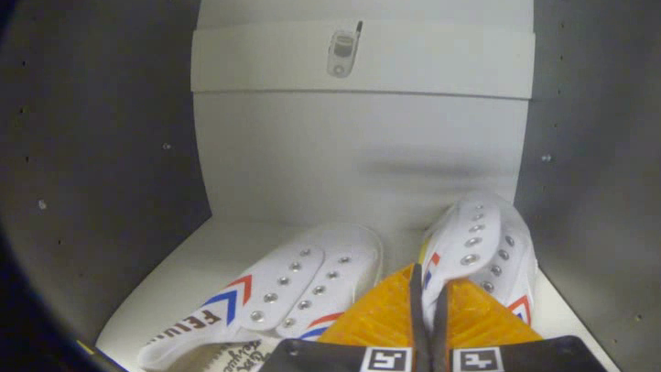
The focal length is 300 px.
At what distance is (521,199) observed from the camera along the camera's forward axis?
23.9cm

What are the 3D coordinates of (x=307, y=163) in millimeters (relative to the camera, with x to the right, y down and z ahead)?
(-22, -23, 279)

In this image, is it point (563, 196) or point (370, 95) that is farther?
point (370, 95)

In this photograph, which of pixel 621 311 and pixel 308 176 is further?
pixel 308 176

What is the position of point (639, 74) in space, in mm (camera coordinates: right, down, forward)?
(149, -61, 78)

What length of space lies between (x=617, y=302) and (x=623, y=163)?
0.320 ft

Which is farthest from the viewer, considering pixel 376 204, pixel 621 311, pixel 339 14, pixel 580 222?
pixel 376 204

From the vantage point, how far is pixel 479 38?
0.656 ft

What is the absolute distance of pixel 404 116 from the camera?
9.52 inches

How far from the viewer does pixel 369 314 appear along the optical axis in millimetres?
109

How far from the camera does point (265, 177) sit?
0.295m

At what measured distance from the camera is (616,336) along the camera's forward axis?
93 mm

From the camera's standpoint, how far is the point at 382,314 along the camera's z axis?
10.8 centimetres

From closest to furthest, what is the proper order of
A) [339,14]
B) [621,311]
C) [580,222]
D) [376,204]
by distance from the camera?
[621,311], [580,222], [339,14], [376,204]

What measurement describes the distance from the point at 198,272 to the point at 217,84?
195 millimetres

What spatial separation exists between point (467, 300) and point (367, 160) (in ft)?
0.594

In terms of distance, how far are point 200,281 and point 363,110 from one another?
224mm

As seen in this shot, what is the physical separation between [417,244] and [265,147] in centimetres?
17.5

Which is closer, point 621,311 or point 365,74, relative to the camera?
point 621,311

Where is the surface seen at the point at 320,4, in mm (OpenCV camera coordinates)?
(-22, -176, 218)

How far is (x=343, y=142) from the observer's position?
26.3 cm

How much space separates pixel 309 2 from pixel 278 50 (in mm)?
57

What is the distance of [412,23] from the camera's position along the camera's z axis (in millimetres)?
209
